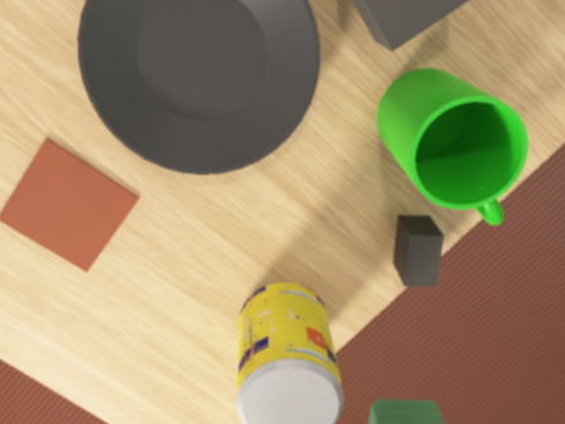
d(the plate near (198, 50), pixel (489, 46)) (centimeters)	20.4
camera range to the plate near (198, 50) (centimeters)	40.0
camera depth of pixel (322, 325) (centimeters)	43.6
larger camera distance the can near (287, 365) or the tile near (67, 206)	tile
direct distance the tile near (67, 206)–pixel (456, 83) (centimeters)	29.4
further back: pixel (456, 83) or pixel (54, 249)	pixel (54, 249)
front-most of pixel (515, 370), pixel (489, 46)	pixel (489, 46)
